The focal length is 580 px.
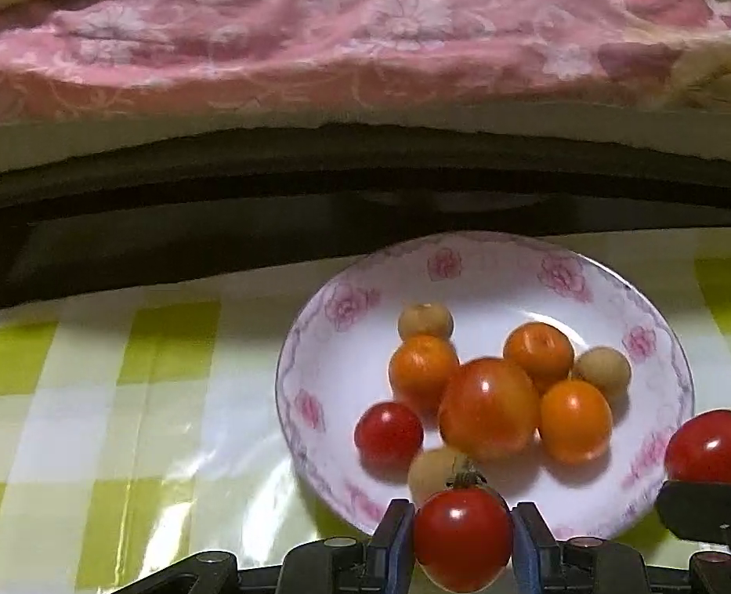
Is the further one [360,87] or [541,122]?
[541,122]

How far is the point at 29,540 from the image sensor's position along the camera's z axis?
0.227 metres

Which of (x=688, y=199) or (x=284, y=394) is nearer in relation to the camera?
(x=284, y=394)

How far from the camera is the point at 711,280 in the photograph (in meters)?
0.307

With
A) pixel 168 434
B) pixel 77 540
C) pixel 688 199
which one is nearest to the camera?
pixel 77 540

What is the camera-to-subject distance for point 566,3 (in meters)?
0.259

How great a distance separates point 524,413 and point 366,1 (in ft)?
0.690

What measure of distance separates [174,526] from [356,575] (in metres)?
0.160

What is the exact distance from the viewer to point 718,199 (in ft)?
0.985

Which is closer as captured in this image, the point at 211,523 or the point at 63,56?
the point at 211,523

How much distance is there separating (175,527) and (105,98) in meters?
0.205

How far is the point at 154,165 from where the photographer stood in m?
0.317

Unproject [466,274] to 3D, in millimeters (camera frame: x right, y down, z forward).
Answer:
(53, -12, 307)

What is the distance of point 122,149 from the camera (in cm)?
31.6

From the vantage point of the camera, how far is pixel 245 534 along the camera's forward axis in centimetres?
22.8

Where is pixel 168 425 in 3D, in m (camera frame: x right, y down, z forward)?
(-0.098, 0.059, 0.273)

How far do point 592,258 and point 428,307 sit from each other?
0.110 metres

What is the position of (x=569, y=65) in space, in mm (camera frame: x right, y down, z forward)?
(91, -113, 251)

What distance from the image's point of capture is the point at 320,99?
10.32 inches

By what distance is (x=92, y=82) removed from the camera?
0.841 ft

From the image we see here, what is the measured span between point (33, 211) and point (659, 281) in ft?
1.259

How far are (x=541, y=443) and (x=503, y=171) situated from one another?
5.87 inches

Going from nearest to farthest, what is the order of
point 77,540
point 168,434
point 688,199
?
point 77,540 → point 168,434 → point 688,199
